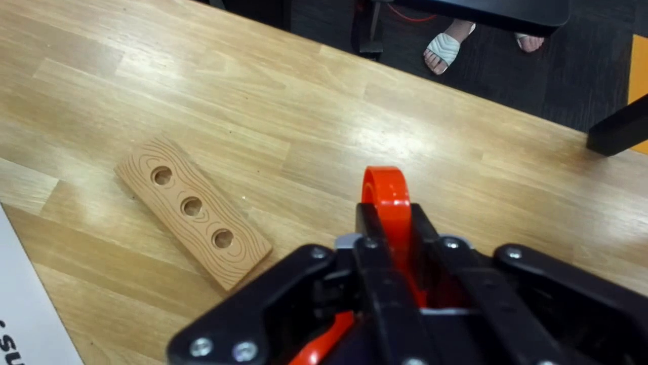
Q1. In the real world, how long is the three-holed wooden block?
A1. approximately 4.3 inches

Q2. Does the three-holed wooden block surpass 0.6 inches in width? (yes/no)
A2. yes

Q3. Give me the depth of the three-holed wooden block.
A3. approximately 9.2 inches

